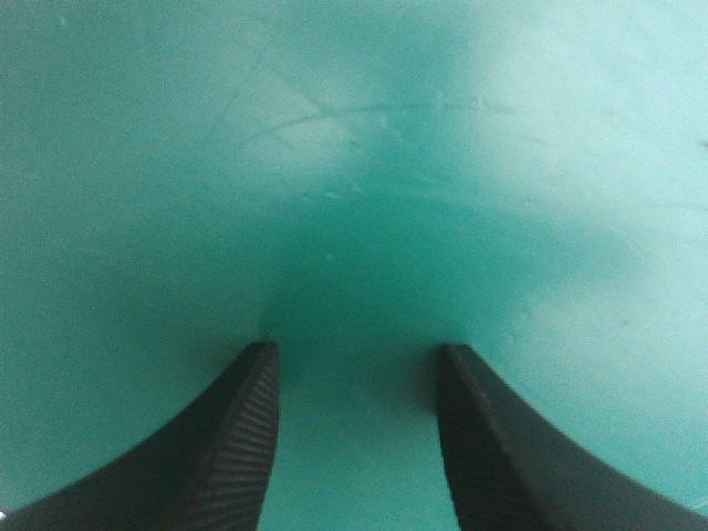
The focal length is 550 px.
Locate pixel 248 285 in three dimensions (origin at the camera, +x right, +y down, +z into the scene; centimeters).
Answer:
(-2.2, 1.0, 11.6)

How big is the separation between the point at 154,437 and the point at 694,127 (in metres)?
0.103

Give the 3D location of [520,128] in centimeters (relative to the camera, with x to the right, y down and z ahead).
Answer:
(3.0, -2.0, 9.9)

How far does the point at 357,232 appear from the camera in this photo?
0.110 meters

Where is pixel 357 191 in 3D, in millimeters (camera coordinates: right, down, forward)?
(1, -9, 107)

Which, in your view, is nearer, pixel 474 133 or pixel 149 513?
pixel 149 513

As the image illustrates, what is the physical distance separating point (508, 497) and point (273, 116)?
74 millimetres

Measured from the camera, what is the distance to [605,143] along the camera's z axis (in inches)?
3.90

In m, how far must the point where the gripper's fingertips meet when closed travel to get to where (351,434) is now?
0.015

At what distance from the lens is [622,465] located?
0.125m

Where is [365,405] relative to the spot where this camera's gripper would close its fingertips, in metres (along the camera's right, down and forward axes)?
(0.002, 0.006, 0.003)

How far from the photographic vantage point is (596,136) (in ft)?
0.325

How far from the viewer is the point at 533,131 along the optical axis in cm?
9.9

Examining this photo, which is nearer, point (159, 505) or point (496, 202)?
point (159, 505)

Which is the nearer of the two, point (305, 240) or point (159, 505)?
point (159, 505)

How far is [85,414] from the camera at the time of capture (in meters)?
0.133

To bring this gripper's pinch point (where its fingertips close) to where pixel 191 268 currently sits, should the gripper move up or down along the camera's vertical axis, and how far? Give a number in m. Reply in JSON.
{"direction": "up", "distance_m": 0.026}

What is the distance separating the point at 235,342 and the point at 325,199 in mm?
40

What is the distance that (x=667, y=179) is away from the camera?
0.330 ft

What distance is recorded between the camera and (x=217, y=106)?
0.339 ft

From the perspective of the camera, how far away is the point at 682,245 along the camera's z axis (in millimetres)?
105

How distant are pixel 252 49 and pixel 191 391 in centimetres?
7.8

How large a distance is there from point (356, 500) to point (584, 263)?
80 millimetres

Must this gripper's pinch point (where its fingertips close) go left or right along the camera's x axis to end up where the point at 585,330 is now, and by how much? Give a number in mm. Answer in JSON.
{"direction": "right", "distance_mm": 47}

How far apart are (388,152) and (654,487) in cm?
9.8
